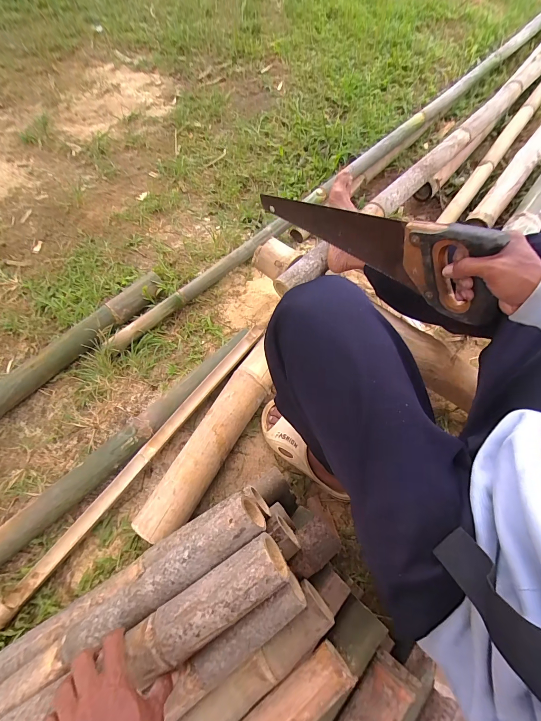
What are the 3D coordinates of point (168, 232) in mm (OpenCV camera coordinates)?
(-343, -432, 1024)

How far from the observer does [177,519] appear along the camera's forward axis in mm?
536

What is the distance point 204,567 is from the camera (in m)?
0.408

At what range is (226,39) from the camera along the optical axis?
163.9cm

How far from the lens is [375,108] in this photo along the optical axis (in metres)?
1.177

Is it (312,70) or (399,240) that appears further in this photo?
(312,70)

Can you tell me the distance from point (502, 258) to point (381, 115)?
3.856 ft

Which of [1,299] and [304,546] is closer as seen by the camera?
[304,546]

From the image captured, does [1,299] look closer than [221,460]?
No

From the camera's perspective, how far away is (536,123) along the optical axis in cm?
102.5

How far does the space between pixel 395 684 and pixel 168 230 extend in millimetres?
1196

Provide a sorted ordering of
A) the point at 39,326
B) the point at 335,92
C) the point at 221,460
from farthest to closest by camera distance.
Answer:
1. the point at 335,92
2. the point at 39,326
3. the point at 221,460

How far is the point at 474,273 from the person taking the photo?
36.4cm

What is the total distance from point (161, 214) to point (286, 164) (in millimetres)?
533

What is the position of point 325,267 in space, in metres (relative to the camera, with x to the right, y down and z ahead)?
(0.130, -0.218, 0.714)

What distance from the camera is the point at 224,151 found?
49.22 inches

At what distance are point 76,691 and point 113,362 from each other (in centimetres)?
58.0

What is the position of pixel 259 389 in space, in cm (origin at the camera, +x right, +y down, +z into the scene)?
(-2.4, 6.3, 66.5)

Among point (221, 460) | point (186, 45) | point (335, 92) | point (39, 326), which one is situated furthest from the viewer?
point (186, 45)

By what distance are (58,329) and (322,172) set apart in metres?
1.007

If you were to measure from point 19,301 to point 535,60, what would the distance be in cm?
188.3

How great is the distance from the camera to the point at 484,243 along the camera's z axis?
35.6cm

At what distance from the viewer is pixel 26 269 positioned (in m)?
0.892
